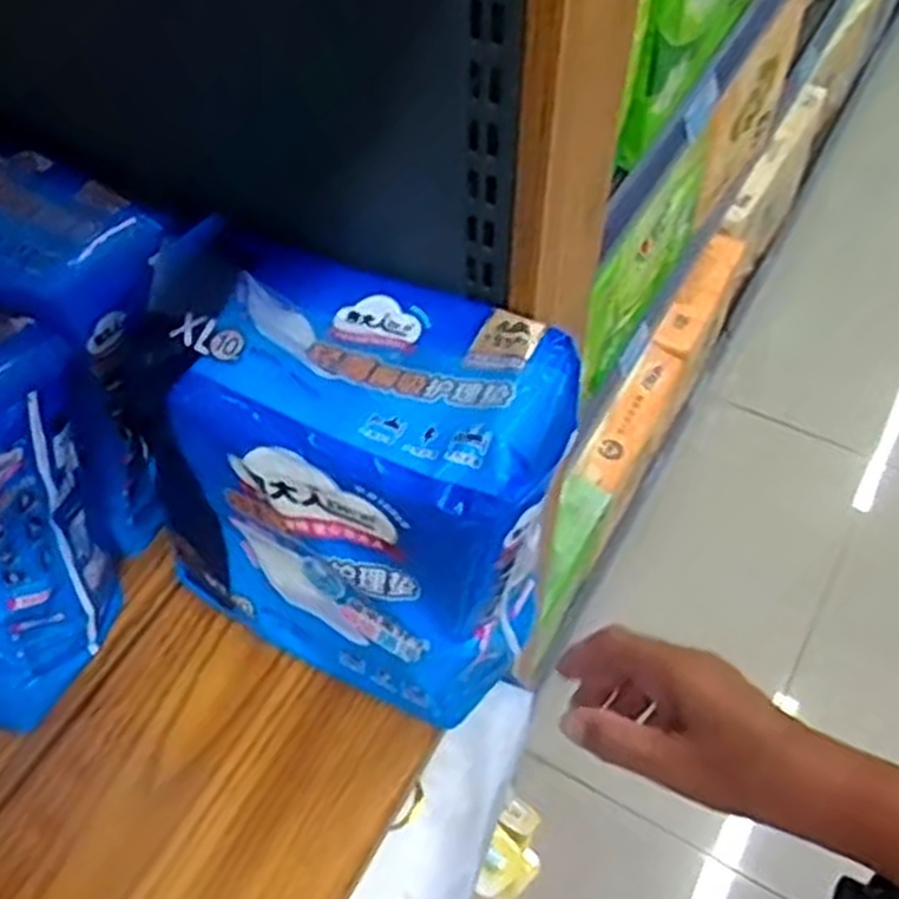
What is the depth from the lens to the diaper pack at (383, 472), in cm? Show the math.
Opposite edges: (133, 412), (544, 541)
Actual span across the view: about 23.5 cm
Span in the image = sqrt((544 - 133)^2 + (541 - 412)^2) = 431 px
Focal length: about 930 px
Distance from the camera = focal length * actual span / span in the image = 930 * 23.5 / 431 = 50.7 cm
